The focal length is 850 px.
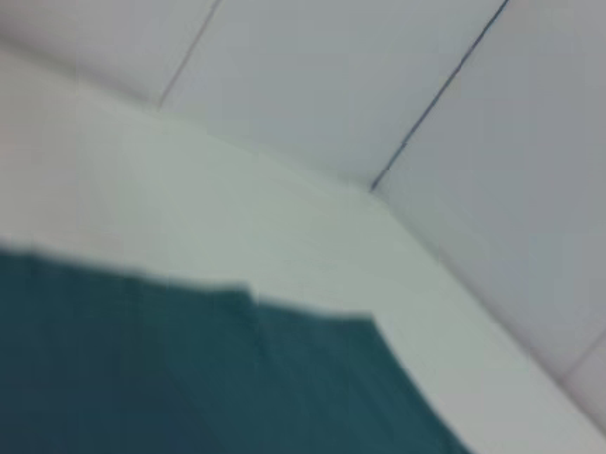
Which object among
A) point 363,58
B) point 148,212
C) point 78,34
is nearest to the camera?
point 148,212

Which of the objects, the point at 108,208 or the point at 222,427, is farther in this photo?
the point at 108,208

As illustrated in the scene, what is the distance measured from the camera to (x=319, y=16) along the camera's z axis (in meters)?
1.012

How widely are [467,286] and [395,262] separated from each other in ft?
0.440

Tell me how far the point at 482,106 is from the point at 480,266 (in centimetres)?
21.0

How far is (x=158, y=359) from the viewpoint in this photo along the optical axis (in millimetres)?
543

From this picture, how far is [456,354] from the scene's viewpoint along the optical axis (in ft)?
2.852

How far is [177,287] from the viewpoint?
2.091ft

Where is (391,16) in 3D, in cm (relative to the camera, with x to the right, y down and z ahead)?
(10.8, -25.9, 106.0)

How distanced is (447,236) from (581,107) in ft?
0.742

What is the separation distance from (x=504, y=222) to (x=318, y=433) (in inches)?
22.19

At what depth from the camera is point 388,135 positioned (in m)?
1.176

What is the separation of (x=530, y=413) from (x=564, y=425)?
1.99 inches

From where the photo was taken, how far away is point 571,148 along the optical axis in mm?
1033

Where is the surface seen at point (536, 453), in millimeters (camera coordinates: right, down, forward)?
(206, 201, 785)

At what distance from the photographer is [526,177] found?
41.92 inches

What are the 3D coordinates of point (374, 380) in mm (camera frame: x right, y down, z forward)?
(58, 125, 704)

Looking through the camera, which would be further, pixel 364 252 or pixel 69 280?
pixel 364 252

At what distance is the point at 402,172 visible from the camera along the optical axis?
119.4 centimetres

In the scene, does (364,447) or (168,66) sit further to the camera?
(168,66)

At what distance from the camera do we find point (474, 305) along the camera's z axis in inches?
41.08

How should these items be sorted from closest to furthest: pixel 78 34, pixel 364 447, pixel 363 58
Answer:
pixel 364 447 < pixel 78 34 < pixel 363 58

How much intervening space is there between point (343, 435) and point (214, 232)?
24.1cm
